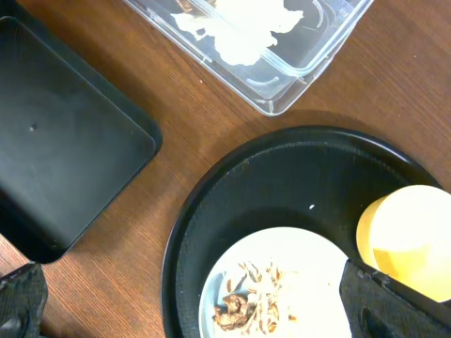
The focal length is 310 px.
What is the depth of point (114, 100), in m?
0.355
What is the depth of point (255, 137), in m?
0.370
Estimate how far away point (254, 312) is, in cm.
32.9
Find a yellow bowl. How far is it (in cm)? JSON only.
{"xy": [417, 236], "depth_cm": 35.3}
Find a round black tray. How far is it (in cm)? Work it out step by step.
Position in the image: (303, 177)
Opposite edges: (162, 270), (399, 152)
Size in pixels = sqrt((399 - 162)^2 + (270 - 152)^2) = 265 px
Actual size: about 31.0 cm
Depth = focal length * actual size / size in pixels = 310 * 31.0 / 265 = 36.3 cm
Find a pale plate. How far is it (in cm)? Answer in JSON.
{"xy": [304, 253], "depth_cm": 34.6}
